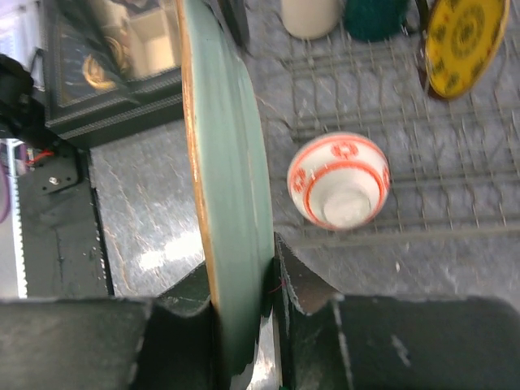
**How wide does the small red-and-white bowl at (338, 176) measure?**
It's about 10.6cm across.

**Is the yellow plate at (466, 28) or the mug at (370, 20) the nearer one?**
Pretty sure it's the yellow plate.

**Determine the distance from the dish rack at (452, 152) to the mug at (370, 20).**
About 20.6cm apart.

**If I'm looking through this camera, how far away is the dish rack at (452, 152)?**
About 40.1cm from the camera.

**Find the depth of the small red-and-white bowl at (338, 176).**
31.5cm, roughly.

